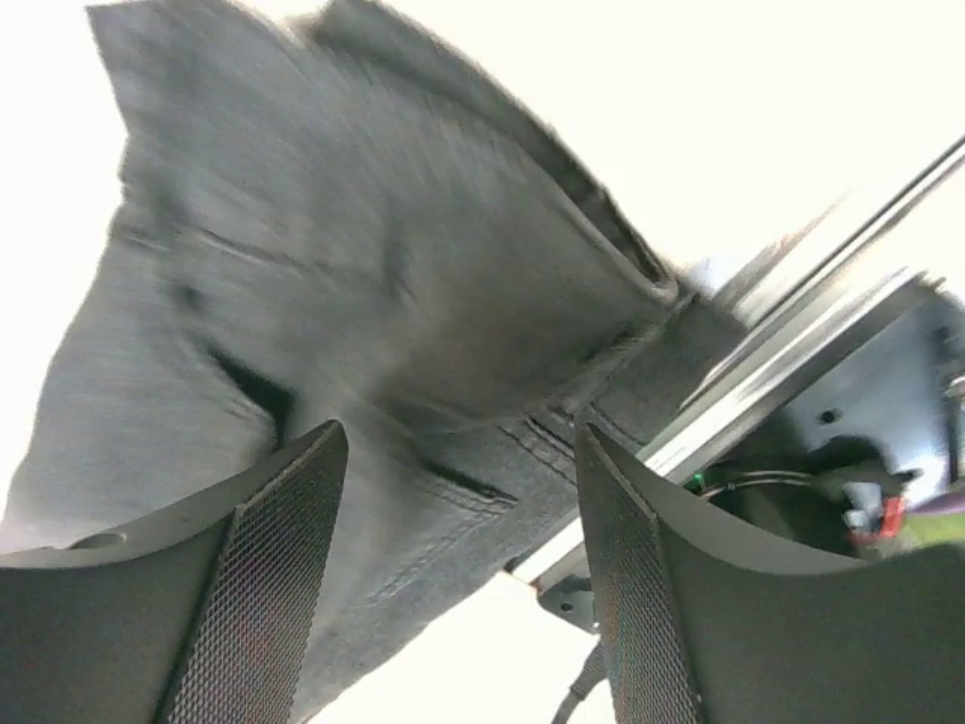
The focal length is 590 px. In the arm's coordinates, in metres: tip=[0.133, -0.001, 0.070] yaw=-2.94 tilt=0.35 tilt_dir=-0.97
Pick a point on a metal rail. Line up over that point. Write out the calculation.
Metal rail: pixel (769, 370)
Going straight down, the gripper lands at: (489, 329)
Error right in the image ≈ 0.096 m
Error up in the image ≈ -0.014 m
Image right, in the arm's axes = (cos(yaw), sin(yaw)) = (cos(-2.94), sin(-2.94)) = (-0.980, -0.200)
Image up, in the arm's axes = (-sin(yaw), cos(yaw)) = (0.200, -0.980)
Move = error right · image right + error up · image up = 0.096 · (-0.980, -0.200) + (-0.014) · (0.200, -0.980) = (-0.097, -0.005) m
Goal = tip + move = (0.133, -0.001) + (-0.097, -0.005) = (0.036, -0.006) m
Length of the move = √((-0.097)² + (-0.005)²) = 0.097 m
Lined up before moving (within 0.02 m)? 0.097 ≥ 0.02, so no
